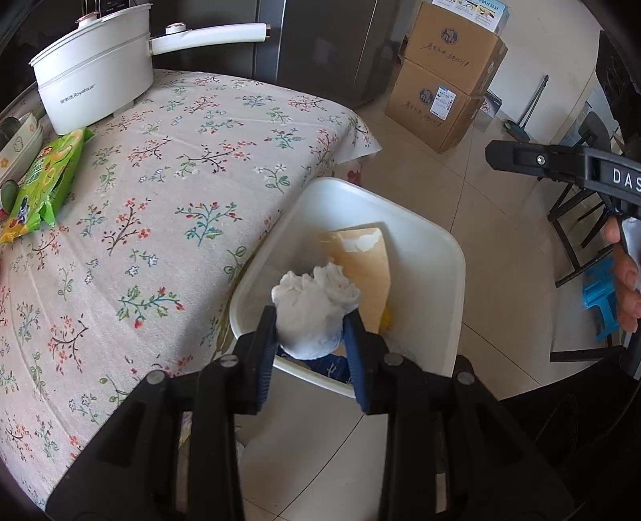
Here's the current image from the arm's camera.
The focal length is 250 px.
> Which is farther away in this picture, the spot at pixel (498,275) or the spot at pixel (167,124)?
Comparing the spot at pixel (167,124) and the spot at pixel (498,275), the more distant object is the spot at pixel (498,275).
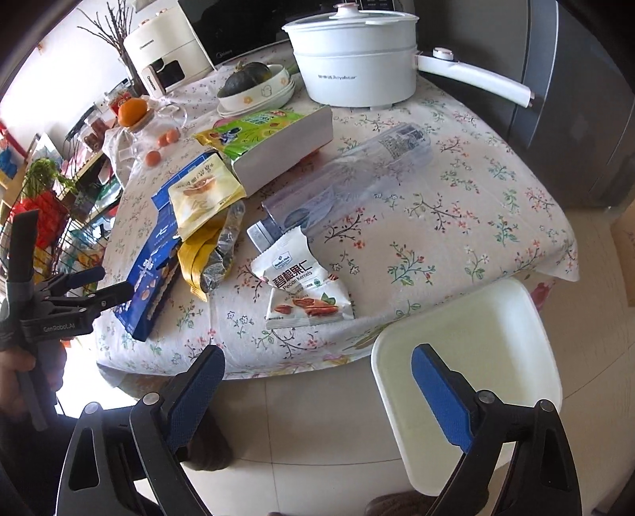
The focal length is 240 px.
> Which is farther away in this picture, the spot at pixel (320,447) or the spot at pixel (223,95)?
Comparing the spot at pixel (223,95) and the spot at pixel (320,447), the more distant object is the spot at pixel (320,447).
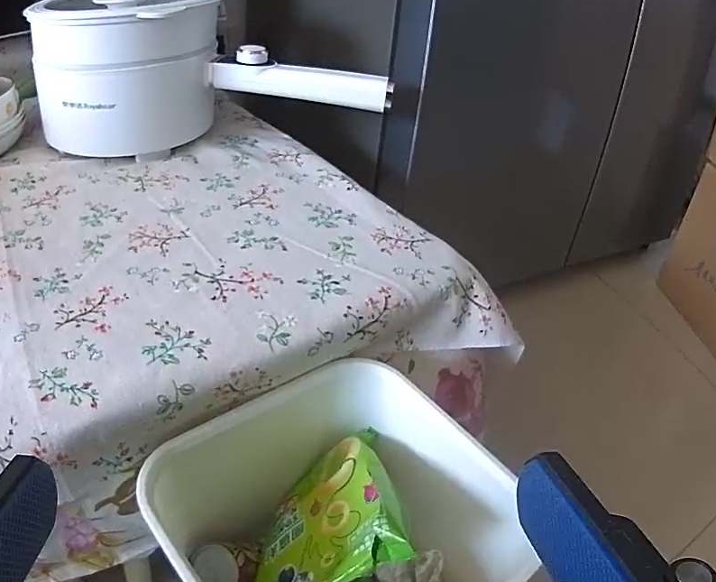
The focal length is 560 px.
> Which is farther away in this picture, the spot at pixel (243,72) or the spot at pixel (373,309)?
Comparing the spot at pixel (373,309) and the spot at pixel (243,72), the more distant object is the spot at pixel (243,72).
